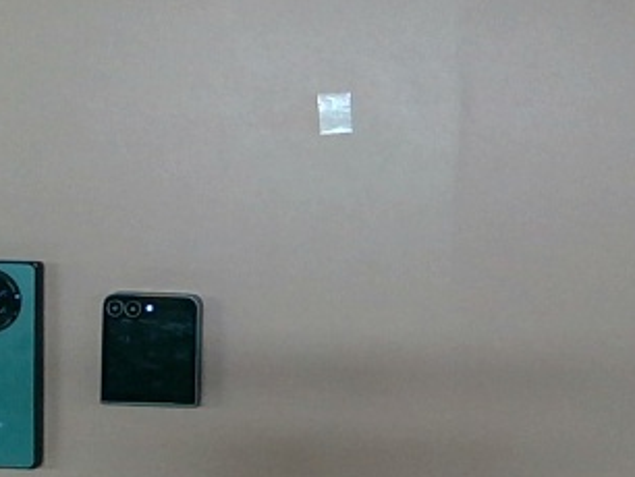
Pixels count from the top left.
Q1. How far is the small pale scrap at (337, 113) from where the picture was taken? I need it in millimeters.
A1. 599 mm

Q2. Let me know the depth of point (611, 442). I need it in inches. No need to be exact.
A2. 24 in

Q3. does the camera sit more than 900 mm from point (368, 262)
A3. no

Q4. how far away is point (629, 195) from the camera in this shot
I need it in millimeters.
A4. 593 mm

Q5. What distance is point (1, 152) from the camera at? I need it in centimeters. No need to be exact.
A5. 61 cm

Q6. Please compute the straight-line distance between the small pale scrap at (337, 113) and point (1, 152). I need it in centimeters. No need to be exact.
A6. 25 cm

